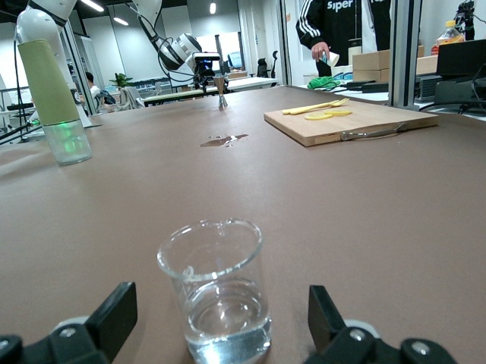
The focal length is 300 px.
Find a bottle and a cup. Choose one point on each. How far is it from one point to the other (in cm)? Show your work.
Bottle: at (451, 36), depth ≈ 114.0 cm
Cup: at (209, 258), depth ≈ 22.2 cm
Offset across the image ≈ 104.8 cm
Depth offset = 114.0 - 22.2 = 91.8 cm
Distance = √(offset across the image² + depth offset²) = √(104.8² + 91.8²) = 139.3 cm
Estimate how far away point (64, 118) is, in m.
0.576
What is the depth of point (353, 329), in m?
0.107
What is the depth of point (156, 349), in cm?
15.3
